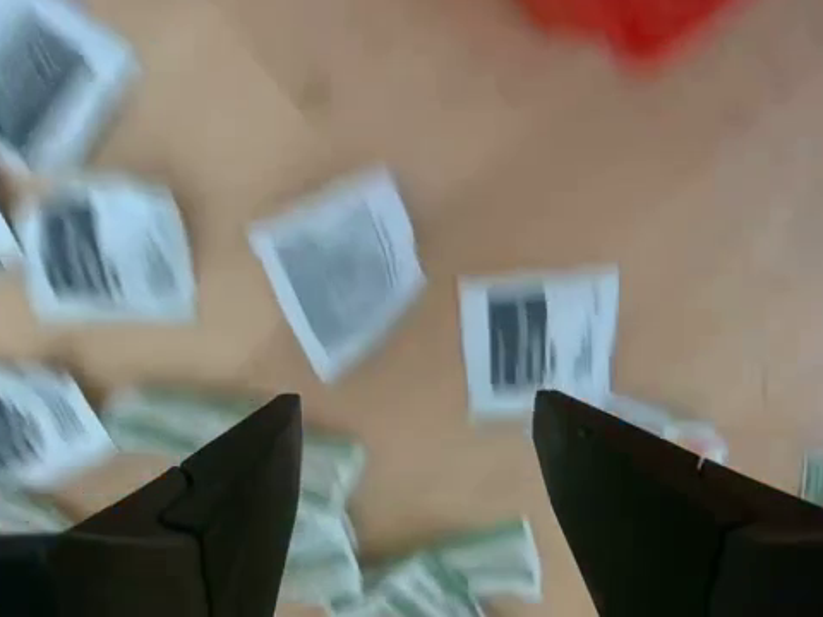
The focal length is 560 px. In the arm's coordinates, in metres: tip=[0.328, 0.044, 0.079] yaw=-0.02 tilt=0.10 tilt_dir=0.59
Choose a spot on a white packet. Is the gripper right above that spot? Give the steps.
White packet: at (333, 249)
Where the gripper would land: (373, 302)
Error right in the picture ≈ -0.013 m
Error up in the picture ≈ 0.018 m
Picture right, in the arm's axes = (cos(yaw), sin(yaw)) = (cos(-0.02), sin(-0.02)) = (1.000, -0.020)
Picture up, in the arm's axes = (-sin(yaw), cos(yaw)) = (0.020, 1.000)
Move = error right × picture right + error up × picture up = -0.013 × (1.000, -0.020) + 0.018 × (0.020, 1.000) = (-0.013, 0.018) m
Goal = tip + move = (0.328, 0.044) + (-0.013, 0.018) = (0.315, 0.062) m
Distance to move = √((-0.013)² + 0.018²) = 0.022 m
Lined up (within 0.02 m)? 0.022 ≥ 0.02, so no
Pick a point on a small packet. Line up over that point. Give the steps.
Small packet: at (9, 419)
Where the gripper would land: (373, 302)
Error right in the picture ≈ -0.126 m
Error up in the picture ≈ -0.040 m
Picture right, in the arm's axes = (cos(yaw), sin(yaw)) = (cos(-0.02), sin(-0.02)) = (1.000, -0.020)
Picture up, in the arm's axes = (-sin(yaw), cos(yaw)) = (0.020, 1.000)
Move = error right × picture right + error up × picture up = -0.126 × (1.000, -0.020) + (-0.040) × (0.020, 1.000) = (-0.127, -0.037) m
Goal = tip + move = (0.328, 0.044) + (-0.127, -0.037) = (0.201, 0.007) m
Distance to move = √((-0.127)² + (-0.037)²) = 0.132 m
Lined up before moving (within 0.02 m)? 0.132 ≥ 0.02, so no
